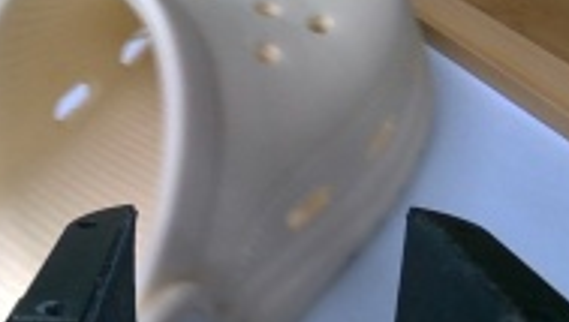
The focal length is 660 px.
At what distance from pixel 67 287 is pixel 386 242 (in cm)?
14.8

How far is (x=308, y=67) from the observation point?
0.174 meters

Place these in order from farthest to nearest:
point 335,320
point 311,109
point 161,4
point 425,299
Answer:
point 335,320 → point 311,109 → point 161,4 → point 425,299

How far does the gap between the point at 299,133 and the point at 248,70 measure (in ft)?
0.069

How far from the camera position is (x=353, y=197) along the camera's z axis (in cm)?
19.5

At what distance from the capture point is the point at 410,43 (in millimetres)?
213

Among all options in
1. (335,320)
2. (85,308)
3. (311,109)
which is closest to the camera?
(85,308)

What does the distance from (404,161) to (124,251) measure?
139 mm

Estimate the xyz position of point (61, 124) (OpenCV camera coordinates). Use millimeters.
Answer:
(-69, -11, 196)

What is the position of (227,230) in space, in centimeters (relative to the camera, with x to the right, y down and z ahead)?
(-1.3, 1.6, 14.9)

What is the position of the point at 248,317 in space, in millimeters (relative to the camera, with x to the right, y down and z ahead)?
(-10, 41, 168)

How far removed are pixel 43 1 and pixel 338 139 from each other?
3.41 inches

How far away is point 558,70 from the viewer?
24.6 cm

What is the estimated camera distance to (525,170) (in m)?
0.227

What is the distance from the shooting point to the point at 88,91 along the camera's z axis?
20.1cm

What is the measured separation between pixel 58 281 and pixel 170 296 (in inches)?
2.33

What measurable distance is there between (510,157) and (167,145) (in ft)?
0.457

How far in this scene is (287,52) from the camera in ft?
0.563

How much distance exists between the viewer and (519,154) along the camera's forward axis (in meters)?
0.231

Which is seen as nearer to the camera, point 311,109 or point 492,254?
point 492,254

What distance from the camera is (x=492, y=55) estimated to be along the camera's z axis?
0.253 metres

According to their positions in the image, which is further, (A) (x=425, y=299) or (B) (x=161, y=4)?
(B) (x=161, y=4)

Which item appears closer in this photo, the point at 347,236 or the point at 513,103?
the point at 347,236
